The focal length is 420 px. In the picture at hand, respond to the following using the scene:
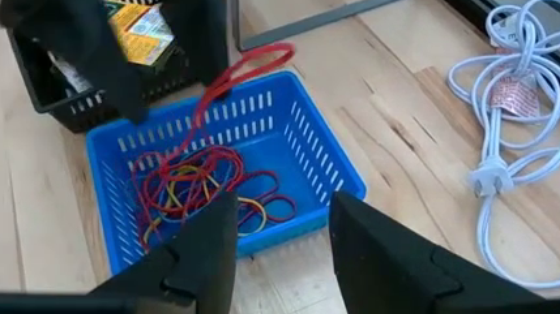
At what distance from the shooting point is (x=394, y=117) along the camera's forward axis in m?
0.364

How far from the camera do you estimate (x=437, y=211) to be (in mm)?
317

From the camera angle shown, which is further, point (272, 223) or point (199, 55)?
point (272, 223)

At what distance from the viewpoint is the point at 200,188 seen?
0.305 m

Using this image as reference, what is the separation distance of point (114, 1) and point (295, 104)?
0.618 feet

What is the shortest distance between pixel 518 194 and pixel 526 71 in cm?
11.2

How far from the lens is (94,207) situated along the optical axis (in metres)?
0.306

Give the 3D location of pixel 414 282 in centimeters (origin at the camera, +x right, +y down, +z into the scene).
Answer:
(2.0, 1.9, 6.6)

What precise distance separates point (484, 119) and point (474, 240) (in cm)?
10.4

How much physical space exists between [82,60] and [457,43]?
356 mm

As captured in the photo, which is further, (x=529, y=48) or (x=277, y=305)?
(x=529, y=48)

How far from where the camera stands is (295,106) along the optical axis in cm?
31.0

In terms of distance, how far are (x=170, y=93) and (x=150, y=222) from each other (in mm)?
124

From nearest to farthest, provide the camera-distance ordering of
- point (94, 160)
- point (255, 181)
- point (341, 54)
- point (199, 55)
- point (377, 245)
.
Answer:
point (377, 245) → point (199, 55) → point (94, 160) → point (255, 181) → point (341, 54)

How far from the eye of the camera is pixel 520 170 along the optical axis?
337 millimetres

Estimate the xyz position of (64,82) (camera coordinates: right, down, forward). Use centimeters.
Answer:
(-18.5, -6.4, 34.4)

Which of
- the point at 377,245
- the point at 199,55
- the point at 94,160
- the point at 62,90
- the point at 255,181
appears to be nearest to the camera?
the point at 377,245

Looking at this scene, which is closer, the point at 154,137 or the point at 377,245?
the point at 377,245

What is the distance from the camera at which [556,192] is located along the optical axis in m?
0.329

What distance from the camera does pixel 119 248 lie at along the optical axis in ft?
0.783

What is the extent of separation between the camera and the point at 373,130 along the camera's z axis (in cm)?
35.5

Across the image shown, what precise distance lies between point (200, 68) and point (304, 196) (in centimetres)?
13.0

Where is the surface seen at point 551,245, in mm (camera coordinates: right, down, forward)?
(184, 60, 306)
